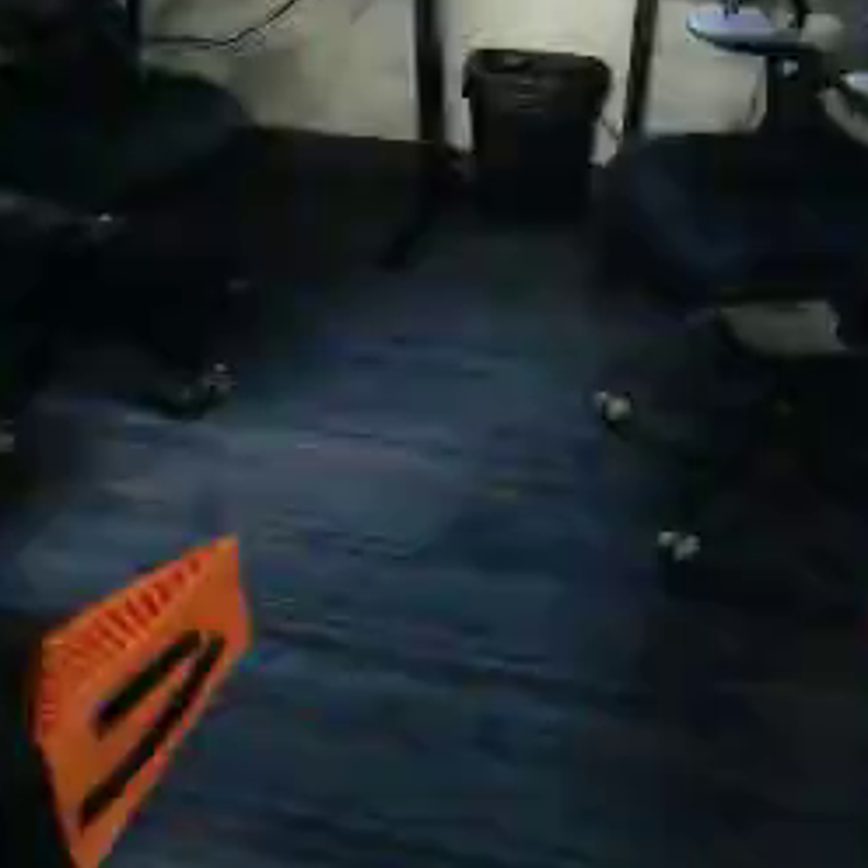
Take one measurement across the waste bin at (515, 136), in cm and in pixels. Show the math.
True span ≈ 33.6 cm
Endpoints: (470, 136), (596, 136)
Span in pixels = 596 - 470 = 126 px
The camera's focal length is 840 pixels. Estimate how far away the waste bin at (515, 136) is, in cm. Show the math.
Distance from the camera = focal length × true span / span in pixels = 840 × 33.6 / 126 = 224.0 cm
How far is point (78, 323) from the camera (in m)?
1.773
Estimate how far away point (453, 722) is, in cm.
110.4
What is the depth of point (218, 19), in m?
2.412
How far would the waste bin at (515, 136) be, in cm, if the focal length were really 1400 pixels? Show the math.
Distance from the camera = focal length × true span / span in pixels = 1400 × 33.6 / 126 = 373.3 cm
